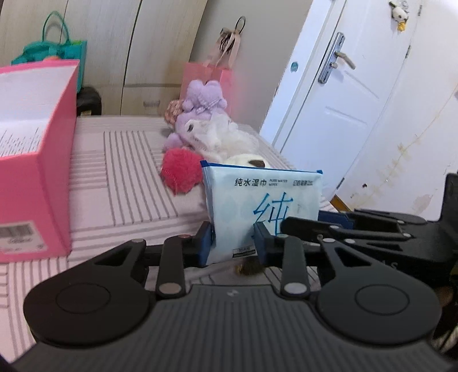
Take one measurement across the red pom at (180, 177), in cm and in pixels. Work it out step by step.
Actual size ~ 6.0 cm
Edges: (179, 147), (182, 194)
Apparent size = sqrt((182 - 179)**2 + (194 - 147)**2) = 47 px
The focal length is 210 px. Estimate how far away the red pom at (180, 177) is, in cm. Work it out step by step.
Depth = focal length * actual size / apparent size = 210 * 6.0 / 47 = 26.8 cm
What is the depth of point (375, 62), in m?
0.775
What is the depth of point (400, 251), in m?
0.102
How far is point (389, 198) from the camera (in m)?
1.187
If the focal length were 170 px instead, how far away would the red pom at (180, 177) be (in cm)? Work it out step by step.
Depth = focal length * actual size / apparent size = 170 * 6.0 / 47 = 21.7 cm
